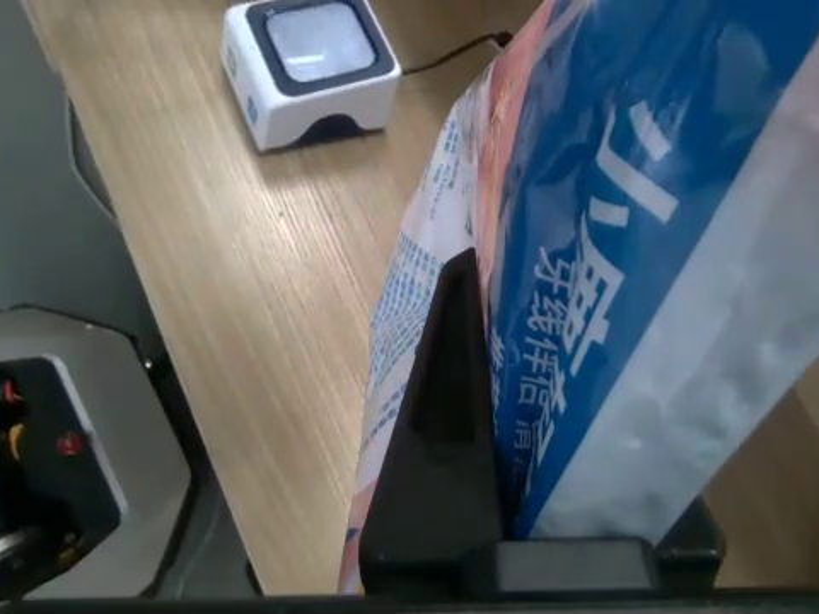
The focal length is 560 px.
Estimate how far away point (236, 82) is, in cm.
40.9
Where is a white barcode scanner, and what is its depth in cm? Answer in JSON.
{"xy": [311, 67], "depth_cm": 39.2}
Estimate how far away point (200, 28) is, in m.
0.449
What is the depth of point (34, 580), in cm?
91.6
